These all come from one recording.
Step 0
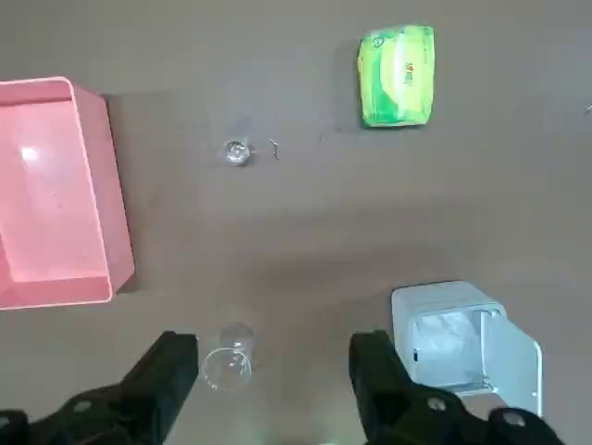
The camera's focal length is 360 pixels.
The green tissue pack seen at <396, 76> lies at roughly five hundred nine millimetres from the camera.
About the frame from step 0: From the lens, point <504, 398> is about five hundred sixteen millimetres away.
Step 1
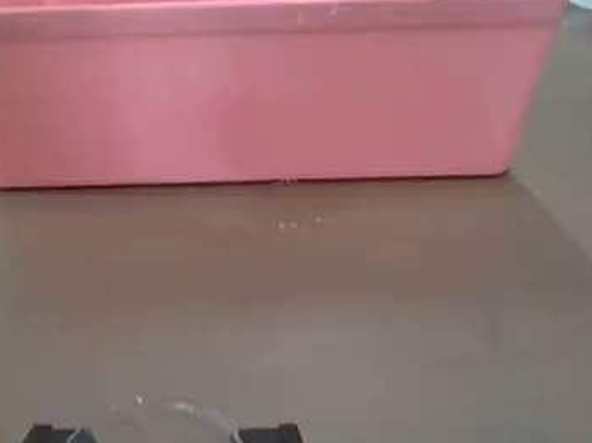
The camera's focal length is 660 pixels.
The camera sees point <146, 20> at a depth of three hundred sixteen millimetres.
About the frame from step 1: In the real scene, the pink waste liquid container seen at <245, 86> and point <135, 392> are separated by one hundred seventy-five millimetres, point to point.
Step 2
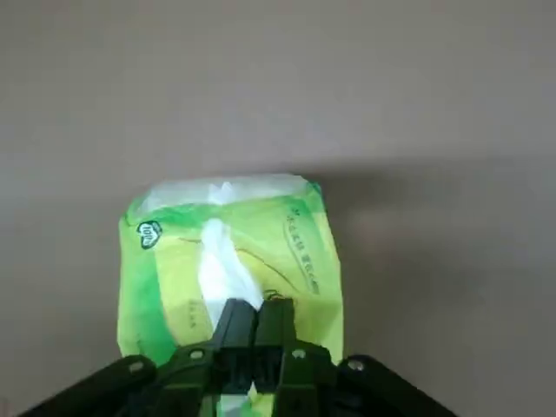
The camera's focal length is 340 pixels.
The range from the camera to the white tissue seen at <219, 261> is one hundred fifty-nine millimetres.
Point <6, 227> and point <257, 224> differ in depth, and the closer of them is point <257, 224>.
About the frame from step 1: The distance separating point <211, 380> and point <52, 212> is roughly one hundred fifty-seven millimetres.
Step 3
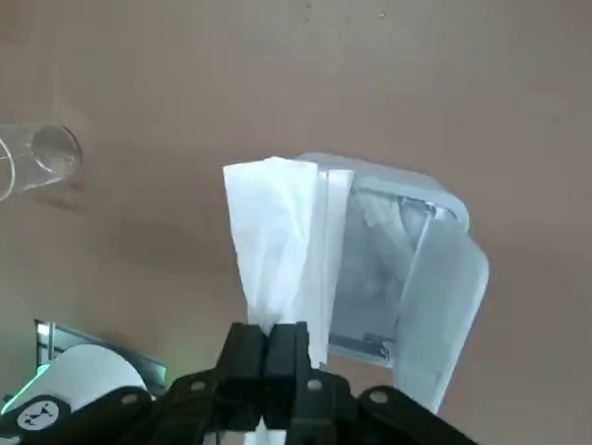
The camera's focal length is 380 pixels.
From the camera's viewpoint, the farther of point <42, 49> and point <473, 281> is point <42, 49>.
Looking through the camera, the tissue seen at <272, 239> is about one hundred sixty millimetres away.
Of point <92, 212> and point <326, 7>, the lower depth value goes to point <326, 7>.
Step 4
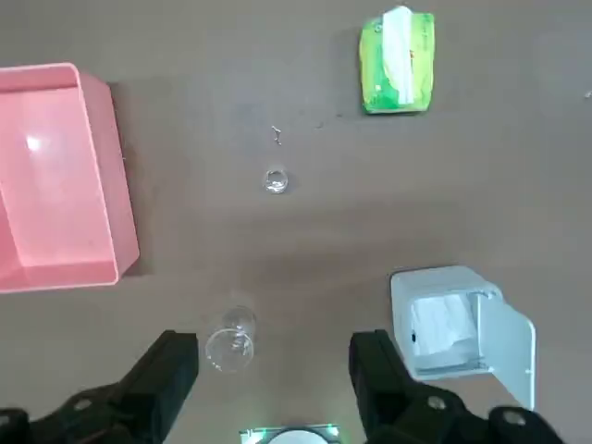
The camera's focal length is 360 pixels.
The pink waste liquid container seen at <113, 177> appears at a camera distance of five hundred fifty-seven millimetres.
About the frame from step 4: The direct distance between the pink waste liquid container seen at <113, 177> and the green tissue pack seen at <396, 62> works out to four hundred sixty-three millimetres.
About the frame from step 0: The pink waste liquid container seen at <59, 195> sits five hundred ninety-nine millimetres from the camera.
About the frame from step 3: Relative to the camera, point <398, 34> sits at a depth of three hundred forty-six millimetres.
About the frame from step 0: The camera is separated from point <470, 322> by five hundred eighty millimetres.
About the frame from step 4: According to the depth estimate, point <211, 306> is six hundred sixty-seven millimetres from the camera.
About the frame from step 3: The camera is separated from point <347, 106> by three hundred seventy-two millimetres.
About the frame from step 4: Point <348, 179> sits six hundred sixteen millimetres from the camera.
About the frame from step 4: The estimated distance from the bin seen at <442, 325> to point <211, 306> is four hundred seventeen millimetres.
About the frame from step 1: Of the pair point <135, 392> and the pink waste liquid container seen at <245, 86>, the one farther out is the pink waste liquid container seen at <245, 86>.
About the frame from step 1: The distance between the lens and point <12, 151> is three hundred forty-eight millimetres.
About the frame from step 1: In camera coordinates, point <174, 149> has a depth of three hundred fifty-eight millimetres.
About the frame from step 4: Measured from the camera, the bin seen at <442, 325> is six hundred twenty millimetres away.
